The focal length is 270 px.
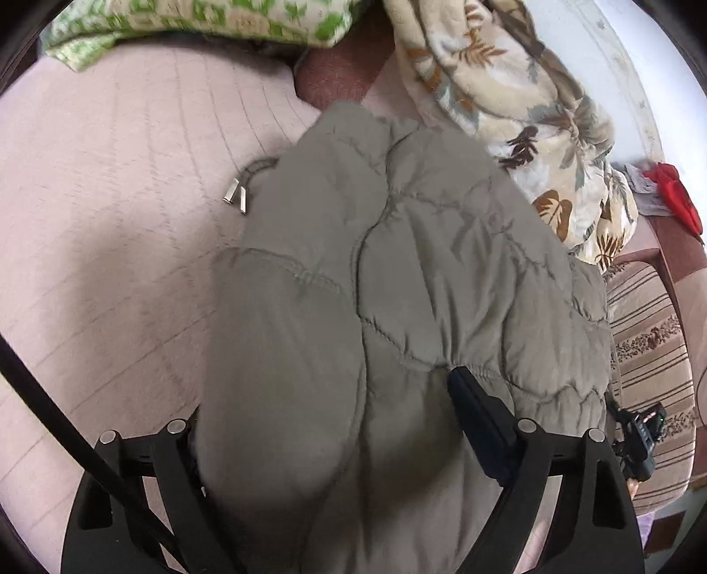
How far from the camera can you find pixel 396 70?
0.801ft

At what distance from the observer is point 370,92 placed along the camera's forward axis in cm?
28.0

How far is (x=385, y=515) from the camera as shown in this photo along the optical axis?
0.240 feet

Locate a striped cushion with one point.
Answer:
(650, 335)

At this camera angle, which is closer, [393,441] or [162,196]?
[393,441]

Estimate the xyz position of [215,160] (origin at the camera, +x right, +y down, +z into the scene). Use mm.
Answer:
(-111, -110, 181)

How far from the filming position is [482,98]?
0.253 m

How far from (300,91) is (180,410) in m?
0.380

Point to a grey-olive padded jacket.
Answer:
(397, 264)

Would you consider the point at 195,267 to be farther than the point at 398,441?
Yes

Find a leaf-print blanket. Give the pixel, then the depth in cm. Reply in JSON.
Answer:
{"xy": [530, 110], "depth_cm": 27.0}

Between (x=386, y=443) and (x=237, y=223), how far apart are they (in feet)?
0.542

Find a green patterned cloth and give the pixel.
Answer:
(199, 22)

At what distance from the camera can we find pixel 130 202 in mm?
132

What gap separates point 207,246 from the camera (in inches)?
6.18

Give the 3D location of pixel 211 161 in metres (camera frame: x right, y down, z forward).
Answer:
(-0.113, -0.108, 0.178)

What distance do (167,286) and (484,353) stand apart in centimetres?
17.8

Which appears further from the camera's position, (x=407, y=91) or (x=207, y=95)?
(x=407, y=91)

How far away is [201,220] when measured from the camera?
160 millimetres

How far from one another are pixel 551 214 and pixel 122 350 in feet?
1.904

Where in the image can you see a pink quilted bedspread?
(110, 220)

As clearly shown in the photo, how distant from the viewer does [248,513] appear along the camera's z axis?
5.2 centimetres
